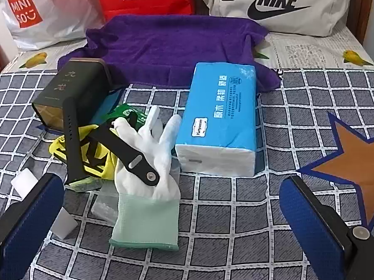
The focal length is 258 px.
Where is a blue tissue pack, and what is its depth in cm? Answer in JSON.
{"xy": [220, 119], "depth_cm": 28.8}
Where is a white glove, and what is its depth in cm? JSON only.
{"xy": [147, 153], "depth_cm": 28.7}
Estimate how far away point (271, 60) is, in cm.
46.2
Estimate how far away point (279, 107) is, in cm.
36.3
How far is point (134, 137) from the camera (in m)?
0.297
